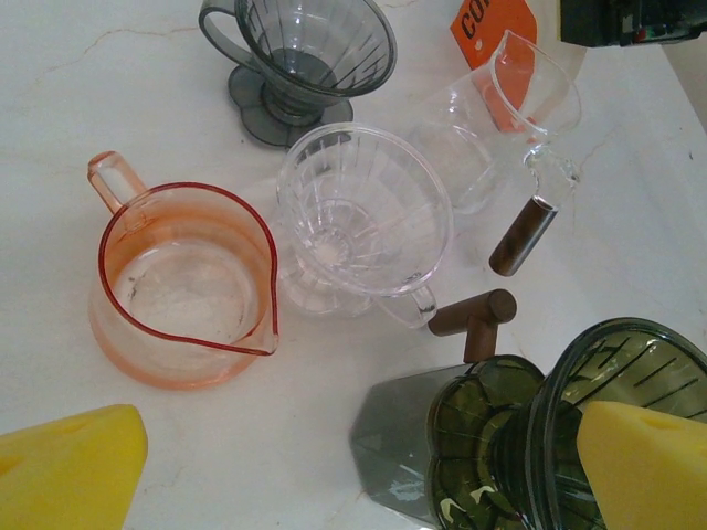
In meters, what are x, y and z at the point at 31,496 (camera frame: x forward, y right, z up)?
(0.064, -0.048, -0.034)

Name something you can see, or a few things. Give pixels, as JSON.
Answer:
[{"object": "clear dripper", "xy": [365, 222]}]

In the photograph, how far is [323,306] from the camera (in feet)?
0.98

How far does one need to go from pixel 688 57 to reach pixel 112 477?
84.6cm

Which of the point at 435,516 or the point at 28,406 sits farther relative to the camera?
the point at 28,406

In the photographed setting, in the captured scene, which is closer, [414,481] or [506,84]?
[414,481]

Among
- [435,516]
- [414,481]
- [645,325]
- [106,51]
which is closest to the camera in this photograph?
[645,325]

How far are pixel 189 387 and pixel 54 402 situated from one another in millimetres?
67

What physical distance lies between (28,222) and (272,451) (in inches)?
7.67

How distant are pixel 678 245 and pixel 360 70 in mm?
407

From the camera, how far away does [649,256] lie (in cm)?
44.8

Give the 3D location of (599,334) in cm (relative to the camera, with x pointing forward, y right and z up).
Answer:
(15.0, 8.6, -2.4)

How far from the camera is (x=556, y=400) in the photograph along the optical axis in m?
0.14

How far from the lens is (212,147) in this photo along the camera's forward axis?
0.31 m

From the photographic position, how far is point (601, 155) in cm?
47.6

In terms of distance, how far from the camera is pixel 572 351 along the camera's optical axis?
0.14 meters

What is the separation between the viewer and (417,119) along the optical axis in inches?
15.33

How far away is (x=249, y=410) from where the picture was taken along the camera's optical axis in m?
0.26
